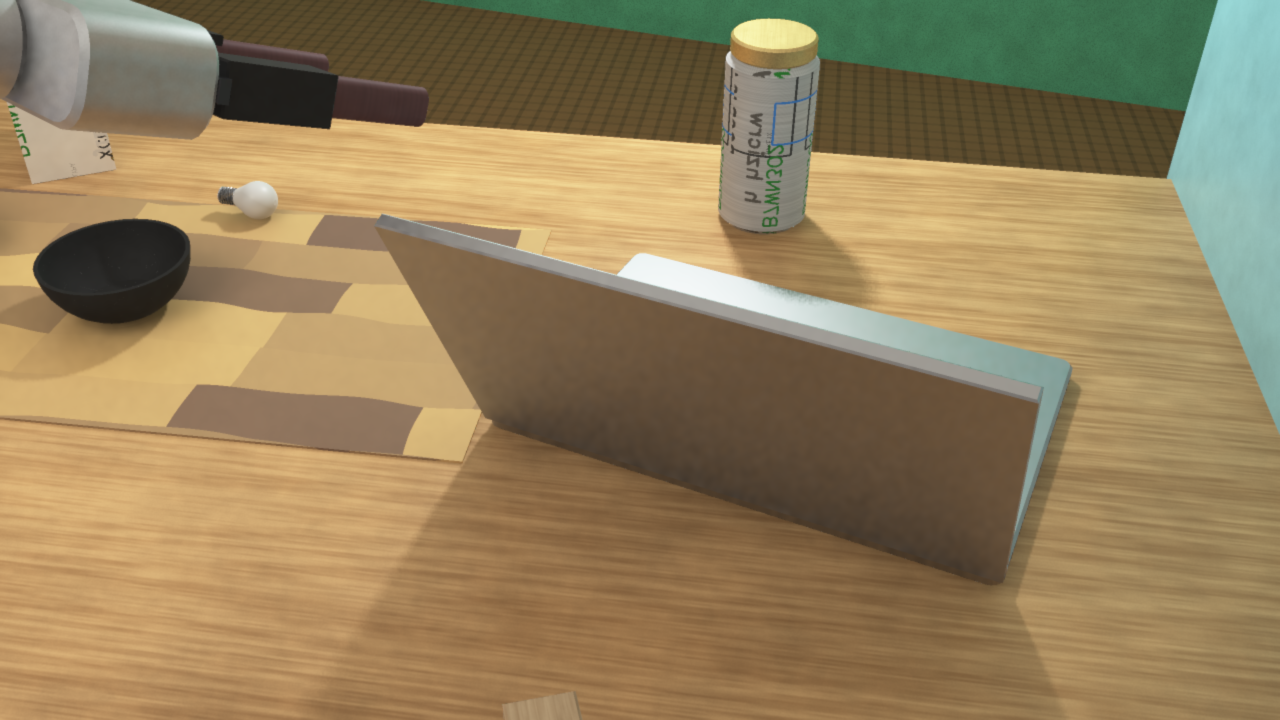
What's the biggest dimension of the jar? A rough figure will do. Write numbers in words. one hundred fifty-eight millimetres
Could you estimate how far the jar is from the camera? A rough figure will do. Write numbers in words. nine hundred millimetres
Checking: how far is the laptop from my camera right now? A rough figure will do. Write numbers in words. five hundred eighty-three millimetres
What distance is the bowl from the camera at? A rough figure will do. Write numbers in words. eight hundred eighty-six millimetres
